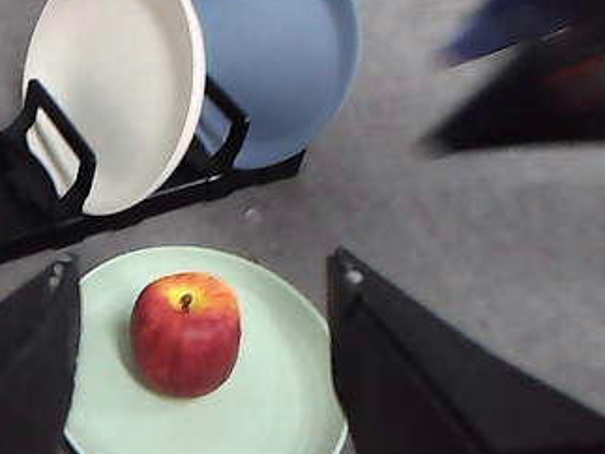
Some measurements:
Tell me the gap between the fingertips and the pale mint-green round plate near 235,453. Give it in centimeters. Looks like 43cm.
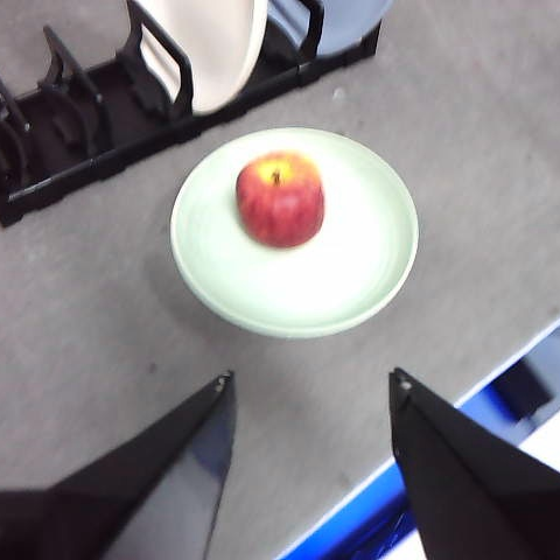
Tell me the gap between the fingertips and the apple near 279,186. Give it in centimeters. Looks like 28cm.
